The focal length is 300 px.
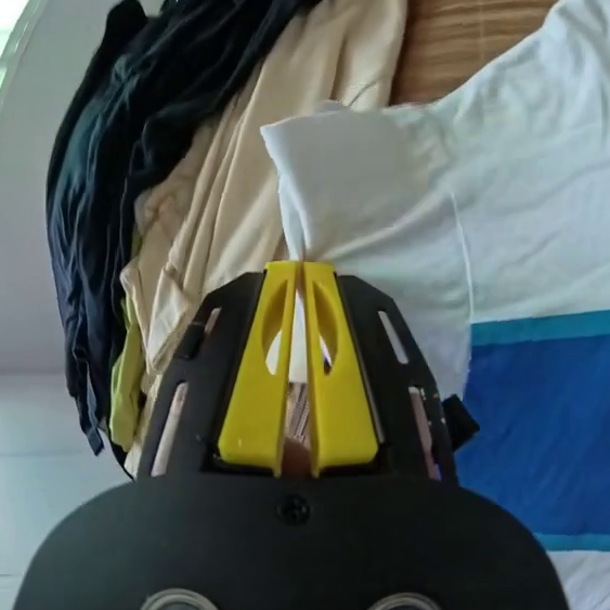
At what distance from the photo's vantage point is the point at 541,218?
0.449ft

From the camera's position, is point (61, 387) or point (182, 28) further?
point (61, 387)

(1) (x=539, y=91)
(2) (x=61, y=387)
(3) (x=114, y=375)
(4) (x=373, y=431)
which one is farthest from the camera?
(2) (x=61, y=387)

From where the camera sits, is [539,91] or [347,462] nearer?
[347,462]

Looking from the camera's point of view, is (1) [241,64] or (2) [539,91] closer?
(2) [539,91]

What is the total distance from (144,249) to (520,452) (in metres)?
0.43

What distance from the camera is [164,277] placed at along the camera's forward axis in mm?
331

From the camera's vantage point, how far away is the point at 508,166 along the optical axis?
14.6 centimetres

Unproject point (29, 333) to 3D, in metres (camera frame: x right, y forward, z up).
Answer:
(-1.698, 1.433, -0.225)

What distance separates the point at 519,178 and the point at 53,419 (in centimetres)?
207.1

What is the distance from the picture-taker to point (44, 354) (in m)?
1.55

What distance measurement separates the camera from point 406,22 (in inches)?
7.52

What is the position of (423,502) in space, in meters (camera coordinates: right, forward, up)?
(0.023, 0.051, -0.039)

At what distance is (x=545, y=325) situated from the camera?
0.14 meters

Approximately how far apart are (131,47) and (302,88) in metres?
0.54

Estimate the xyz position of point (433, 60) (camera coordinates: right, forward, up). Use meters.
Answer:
(0.105, 0.180, 0.190)

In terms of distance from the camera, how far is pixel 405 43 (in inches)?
7.65

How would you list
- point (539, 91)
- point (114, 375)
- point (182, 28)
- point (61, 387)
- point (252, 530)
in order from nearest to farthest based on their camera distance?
point (252, 530) → point (539, 91) → point (182, 28) → point (114, 375) → point (61, 387)

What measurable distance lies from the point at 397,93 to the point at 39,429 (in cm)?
203.0

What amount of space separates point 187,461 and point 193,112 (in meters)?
0.33

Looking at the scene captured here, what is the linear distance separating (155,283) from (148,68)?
0.937 ft

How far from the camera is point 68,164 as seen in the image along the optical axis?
50.5 cm

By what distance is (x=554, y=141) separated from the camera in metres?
0.13
